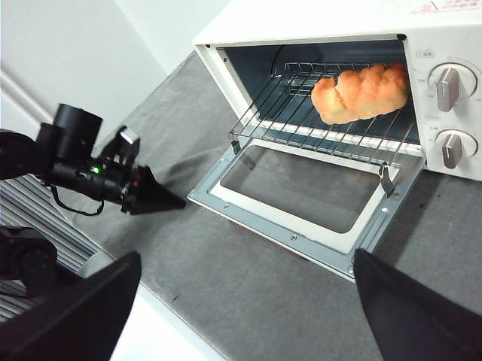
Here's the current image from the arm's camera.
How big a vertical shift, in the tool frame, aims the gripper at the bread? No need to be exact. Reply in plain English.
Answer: I'd say 29 mm up.
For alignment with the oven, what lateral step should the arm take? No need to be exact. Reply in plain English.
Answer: It comes to 102 mm right.
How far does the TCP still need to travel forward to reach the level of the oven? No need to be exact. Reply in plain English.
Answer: I'd say 331 mm.
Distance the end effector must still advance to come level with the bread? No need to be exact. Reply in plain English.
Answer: Around 271 mm to go.
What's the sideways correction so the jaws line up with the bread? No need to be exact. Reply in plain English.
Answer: It's 137 mm right.
